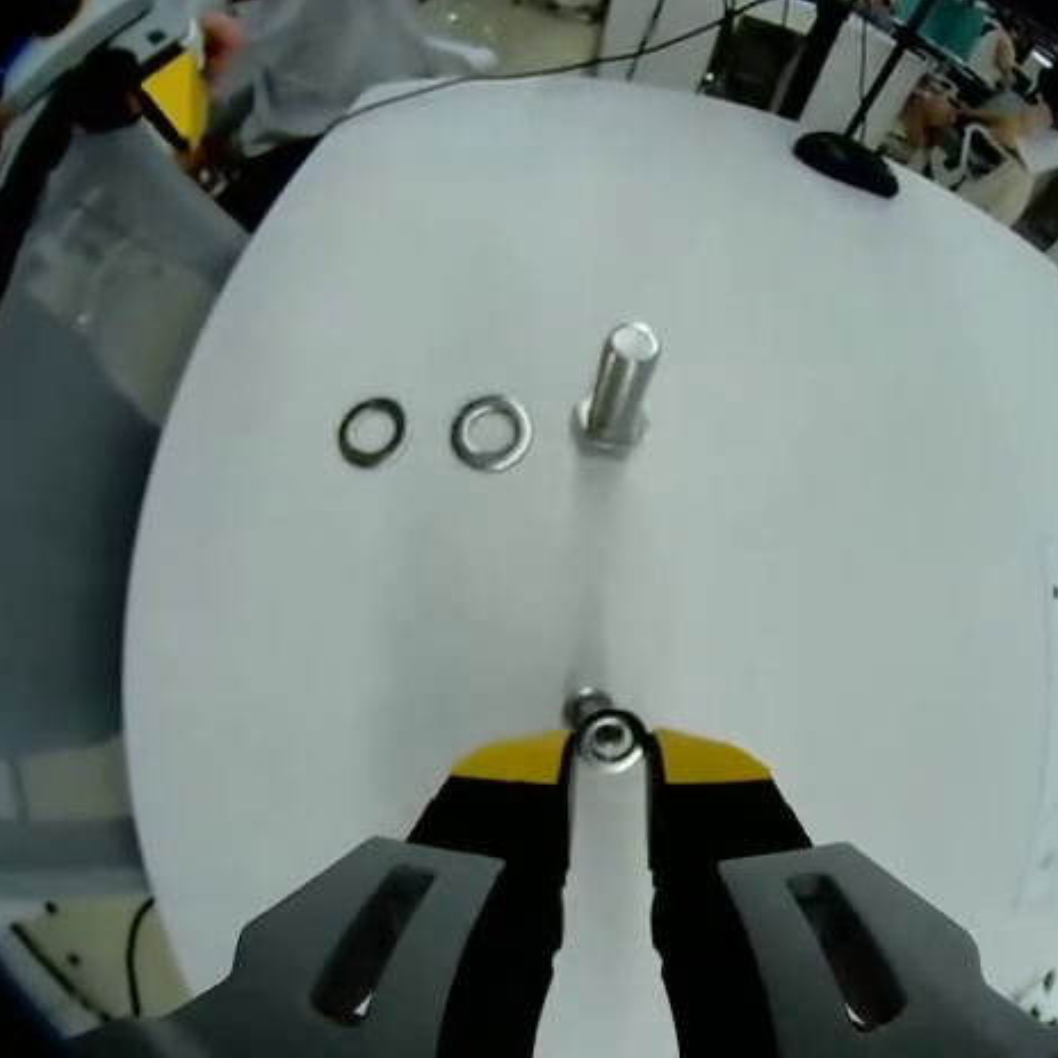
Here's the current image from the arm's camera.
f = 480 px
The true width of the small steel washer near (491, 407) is 0.036 meters.
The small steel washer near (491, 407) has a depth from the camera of 0.210 meters.
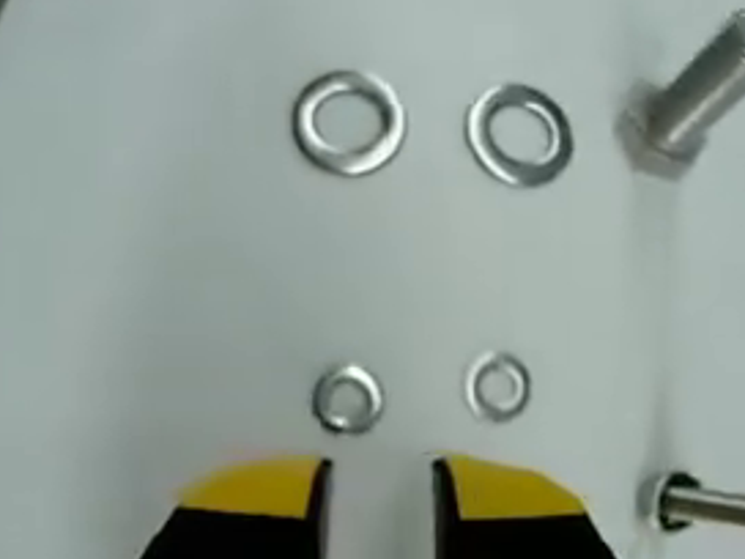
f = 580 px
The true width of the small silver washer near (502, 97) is 0.035 meters.
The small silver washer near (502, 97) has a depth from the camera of 0.185 meters.
